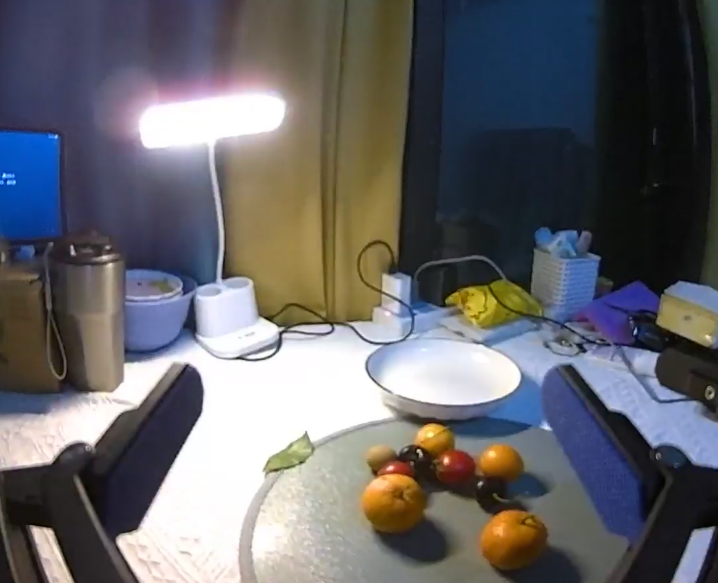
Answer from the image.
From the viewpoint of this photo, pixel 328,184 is 57.5 centimeters away.
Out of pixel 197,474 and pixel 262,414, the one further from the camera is pixel 262,414.
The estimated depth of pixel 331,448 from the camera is 34.9 centimeters.
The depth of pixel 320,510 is 27.3 centimeters.
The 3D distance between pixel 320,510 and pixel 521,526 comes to 14.4 centimeters.
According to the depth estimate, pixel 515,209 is 83.8 centimeters from the camera.
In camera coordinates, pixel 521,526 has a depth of 21.1 centimeters.
